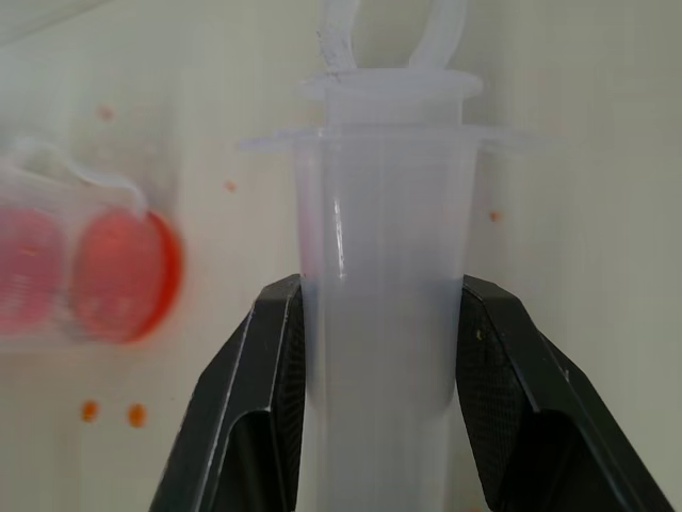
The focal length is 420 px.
What's the depth to the spot at pixel (x=406, y=254)? [centimeters] Number only.
7.8
what's the real distance the spot at pixel (x=453, y=225) to the spot at pixel (x=346, y=377)
[centimeters] Number only.
3.6
Depth reading at the spot at pixel (x=335, y=352)? [centimeters] Number only.
8.4
Give me the depth of the spot at pixel (x=197, y=421). [centimeters] Number only.
5.9
Depth reading at the spot at pixel (x=340, y=301)? [centimeters] Number only.
8.3
